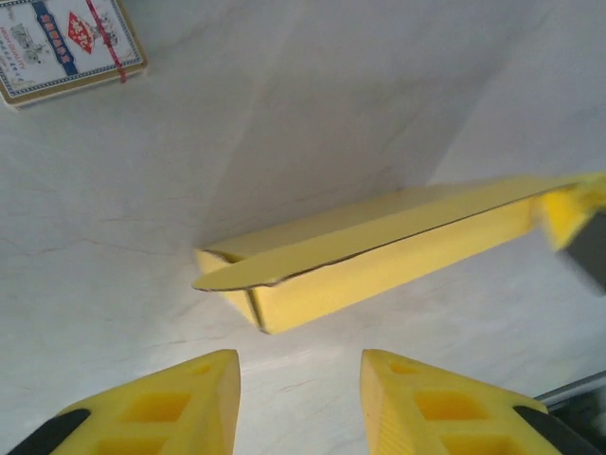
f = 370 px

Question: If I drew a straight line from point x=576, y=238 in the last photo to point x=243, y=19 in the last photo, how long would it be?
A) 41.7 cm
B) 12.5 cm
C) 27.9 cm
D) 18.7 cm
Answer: C

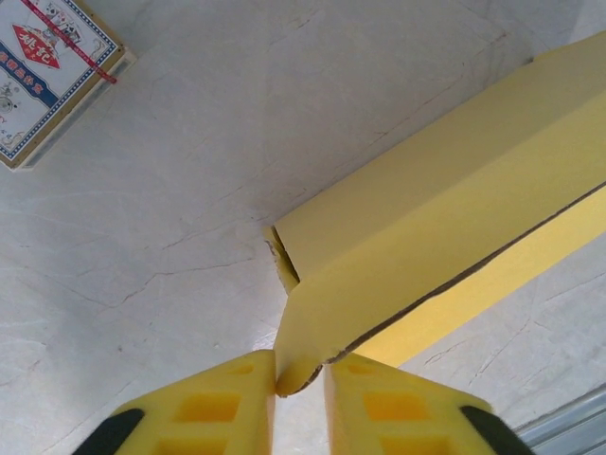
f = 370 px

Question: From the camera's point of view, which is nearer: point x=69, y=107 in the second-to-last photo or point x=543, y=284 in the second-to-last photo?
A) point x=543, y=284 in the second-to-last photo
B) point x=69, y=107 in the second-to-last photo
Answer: B

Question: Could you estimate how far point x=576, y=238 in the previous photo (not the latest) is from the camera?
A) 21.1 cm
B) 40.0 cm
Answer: A

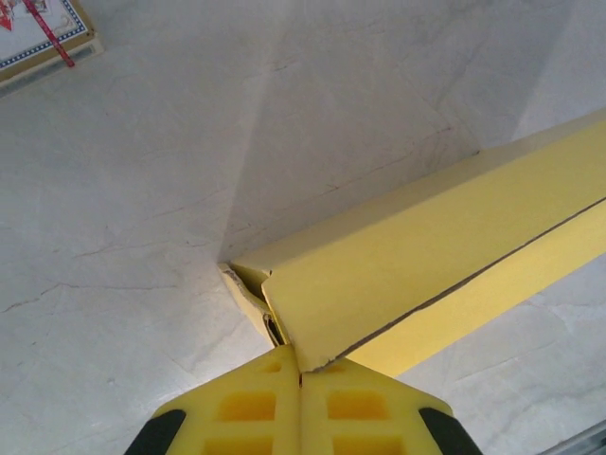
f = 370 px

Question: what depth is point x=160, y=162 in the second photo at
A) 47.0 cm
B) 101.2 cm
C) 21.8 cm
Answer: C

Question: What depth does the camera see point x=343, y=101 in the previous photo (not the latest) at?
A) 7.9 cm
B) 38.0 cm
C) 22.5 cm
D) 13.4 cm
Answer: C

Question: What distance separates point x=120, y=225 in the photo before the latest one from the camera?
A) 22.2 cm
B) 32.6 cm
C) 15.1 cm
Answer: A

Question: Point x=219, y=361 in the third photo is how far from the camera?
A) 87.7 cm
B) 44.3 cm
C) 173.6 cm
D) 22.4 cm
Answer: D

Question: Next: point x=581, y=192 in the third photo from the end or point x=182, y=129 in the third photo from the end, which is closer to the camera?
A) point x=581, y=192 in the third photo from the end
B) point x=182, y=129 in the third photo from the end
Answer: A

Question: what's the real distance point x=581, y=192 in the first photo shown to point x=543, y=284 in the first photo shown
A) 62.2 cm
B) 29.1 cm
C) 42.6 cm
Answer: B

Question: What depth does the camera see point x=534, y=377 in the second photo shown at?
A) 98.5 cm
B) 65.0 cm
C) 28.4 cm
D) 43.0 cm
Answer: C

